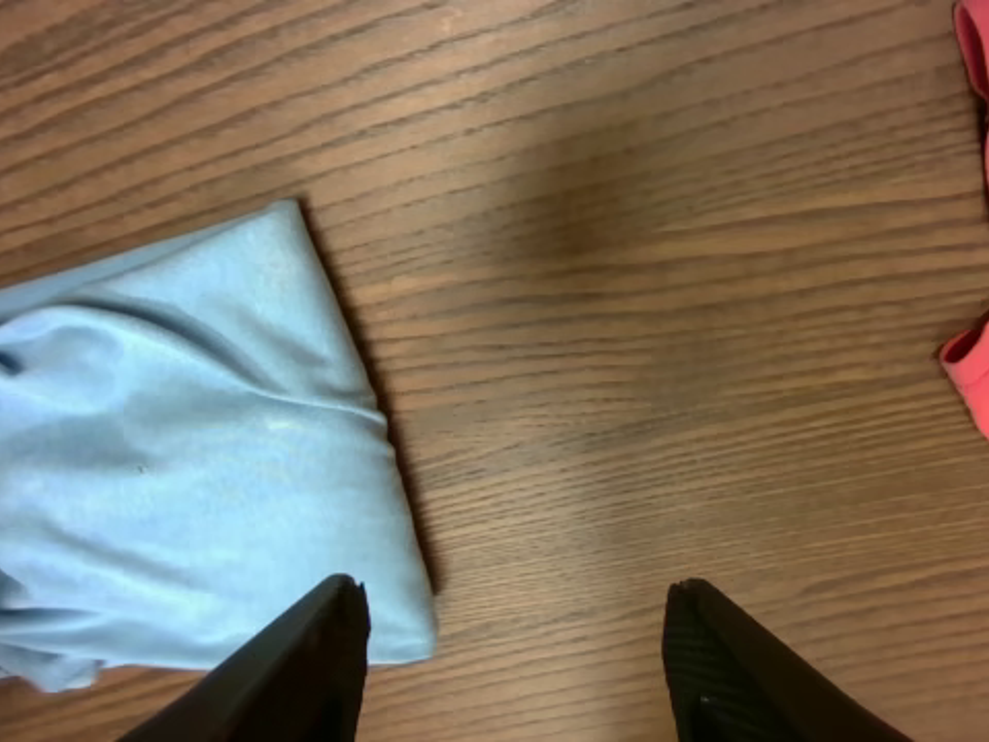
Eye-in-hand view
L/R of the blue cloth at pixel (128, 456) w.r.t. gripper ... left
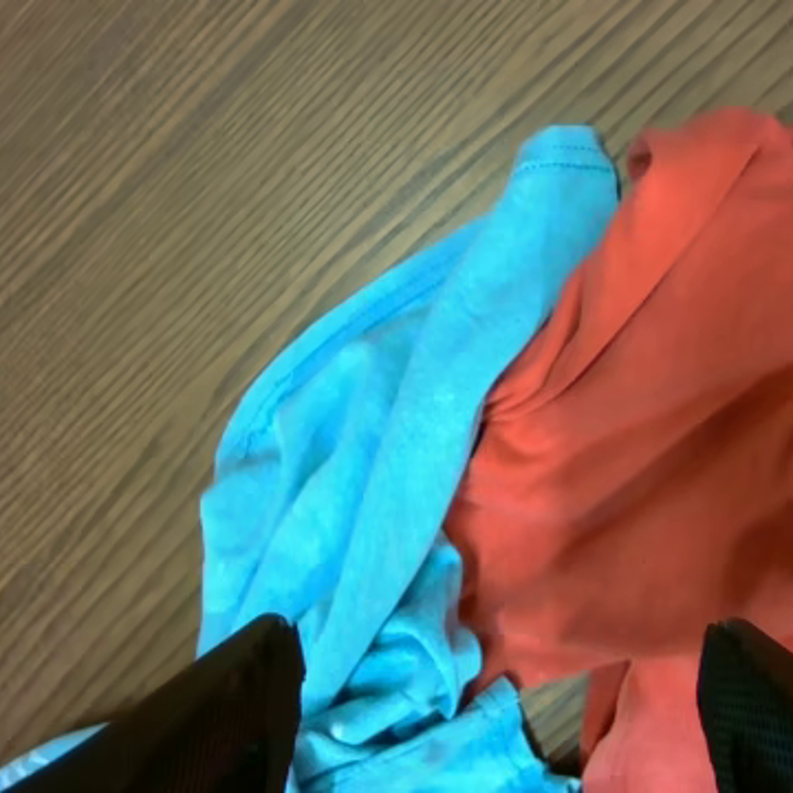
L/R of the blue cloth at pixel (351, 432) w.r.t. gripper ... left
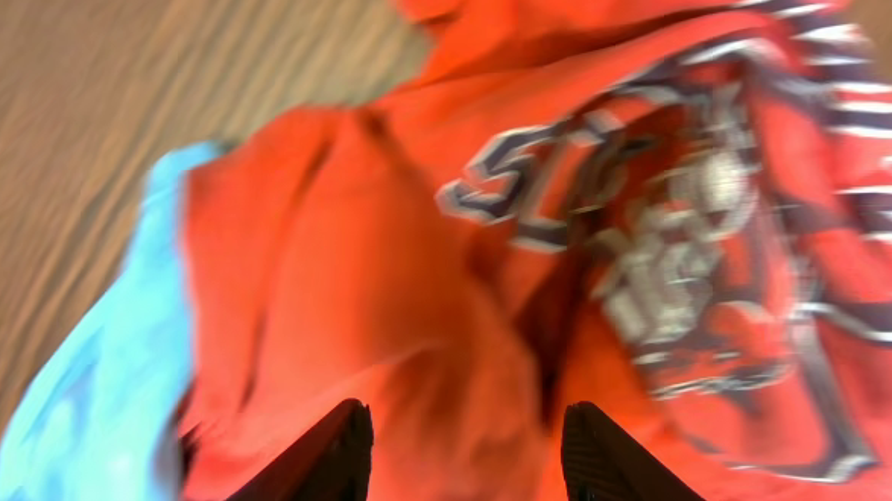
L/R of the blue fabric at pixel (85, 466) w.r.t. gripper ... left
